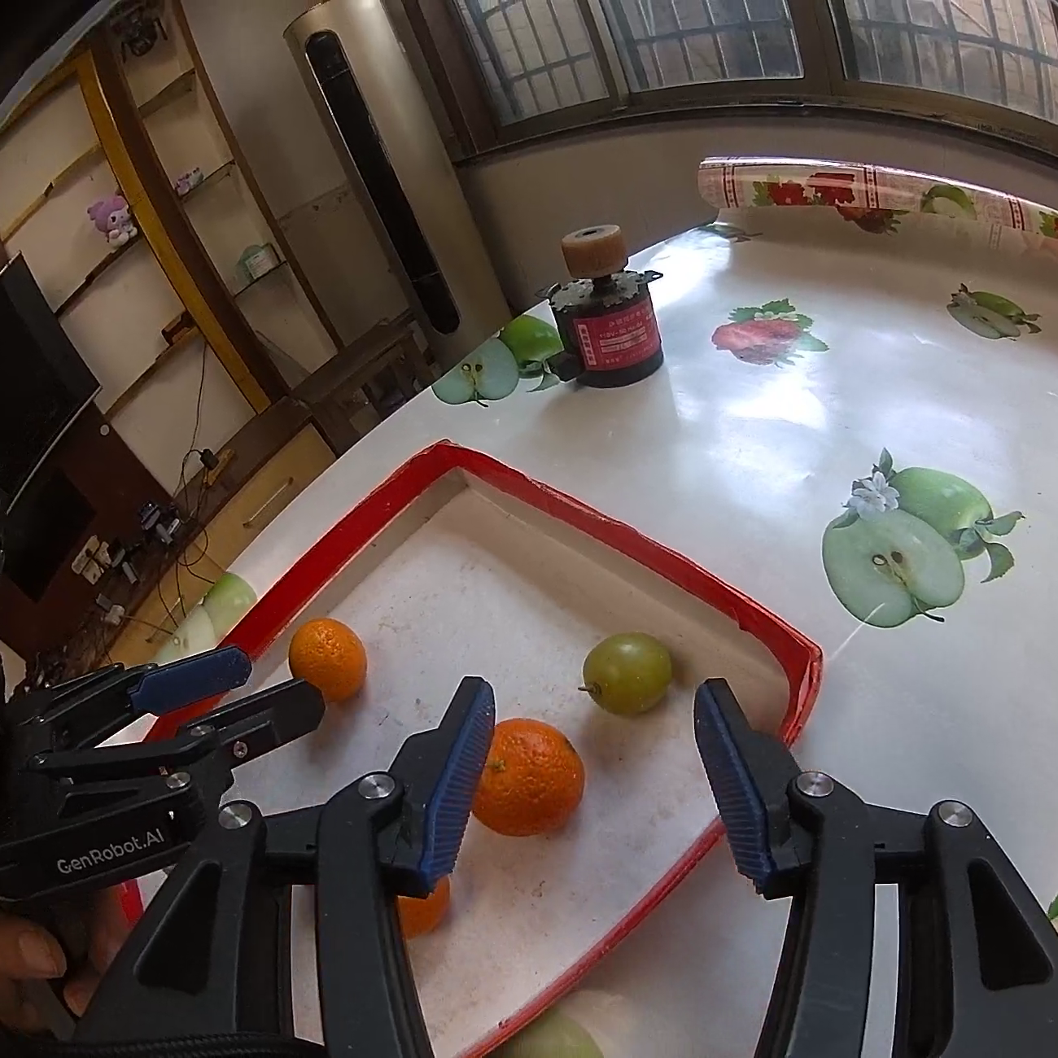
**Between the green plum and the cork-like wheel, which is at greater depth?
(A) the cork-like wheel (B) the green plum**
(A)

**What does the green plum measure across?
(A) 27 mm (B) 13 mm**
(A)

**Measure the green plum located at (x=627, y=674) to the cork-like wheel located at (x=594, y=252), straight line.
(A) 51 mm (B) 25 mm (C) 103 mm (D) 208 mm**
(D)

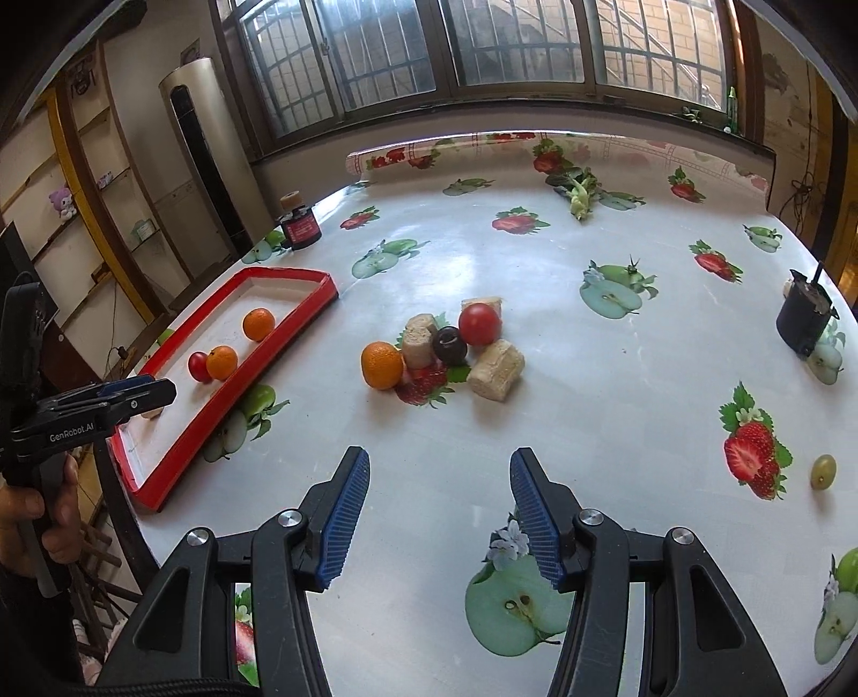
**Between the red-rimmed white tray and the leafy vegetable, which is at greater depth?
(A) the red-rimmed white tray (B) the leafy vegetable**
(B)

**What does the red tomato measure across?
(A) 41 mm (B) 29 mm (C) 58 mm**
(B)

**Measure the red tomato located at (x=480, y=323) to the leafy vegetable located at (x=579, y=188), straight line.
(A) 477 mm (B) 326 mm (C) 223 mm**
(B)

